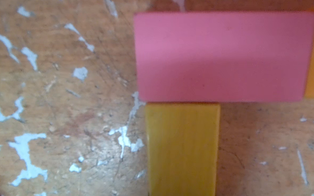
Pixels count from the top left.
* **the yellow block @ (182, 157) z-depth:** 7.2 centimeters
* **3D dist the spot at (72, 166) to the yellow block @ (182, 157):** 6.2 centimeters
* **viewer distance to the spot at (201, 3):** 7.3 centimeters
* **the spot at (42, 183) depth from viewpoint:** 10.6 centimeters
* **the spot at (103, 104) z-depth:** 9.0 centimeters
